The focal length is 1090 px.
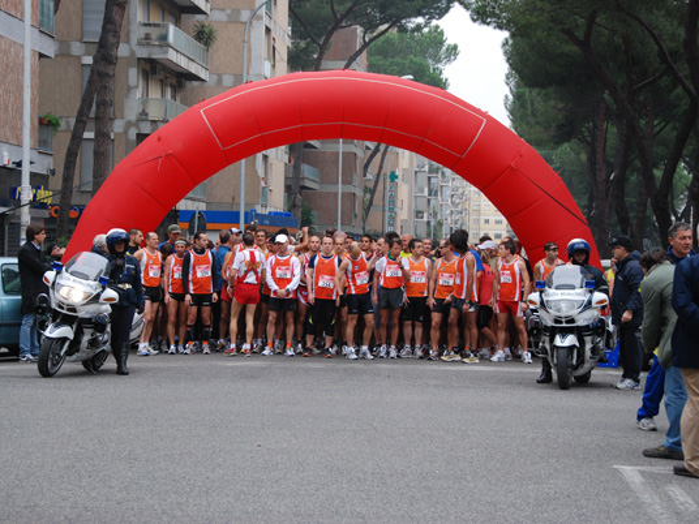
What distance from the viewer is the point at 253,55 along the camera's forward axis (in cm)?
5115

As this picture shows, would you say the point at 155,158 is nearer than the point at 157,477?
No

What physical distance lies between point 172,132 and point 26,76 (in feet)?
20.8

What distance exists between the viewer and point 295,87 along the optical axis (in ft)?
60.4

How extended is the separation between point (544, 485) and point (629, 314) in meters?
5.42

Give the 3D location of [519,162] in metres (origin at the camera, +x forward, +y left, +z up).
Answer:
(18.17, -2.82, 1.65)

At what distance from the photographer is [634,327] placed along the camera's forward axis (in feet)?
43.0

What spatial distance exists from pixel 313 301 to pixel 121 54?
27846 mm

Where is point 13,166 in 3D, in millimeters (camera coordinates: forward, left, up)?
(27608, 8500, 2426)

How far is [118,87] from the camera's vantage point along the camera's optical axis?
4220cm

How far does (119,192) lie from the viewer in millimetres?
17684

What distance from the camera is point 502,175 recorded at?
18307mm

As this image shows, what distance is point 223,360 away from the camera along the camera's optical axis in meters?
15.6

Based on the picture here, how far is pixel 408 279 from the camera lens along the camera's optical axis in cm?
1693

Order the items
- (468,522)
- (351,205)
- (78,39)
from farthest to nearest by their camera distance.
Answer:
(351,205)
(78,39)
(468,522)

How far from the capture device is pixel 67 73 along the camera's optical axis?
41898mm

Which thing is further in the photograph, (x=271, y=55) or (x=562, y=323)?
(x=271, y=55)

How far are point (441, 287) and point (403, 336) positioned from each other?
1.29 metres

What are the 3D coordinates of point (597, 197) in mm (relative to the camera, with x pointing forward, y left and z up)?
(37740, -8552, 2222)

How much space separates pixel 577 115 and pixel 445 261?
77.9 ft

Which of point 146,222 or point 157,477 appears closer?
point 157,477

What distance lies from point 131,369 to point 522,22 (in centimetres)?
1441

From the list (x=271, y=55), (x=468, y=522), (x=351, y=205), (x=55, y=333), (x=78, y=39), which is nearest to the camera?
(x=468, y=522)
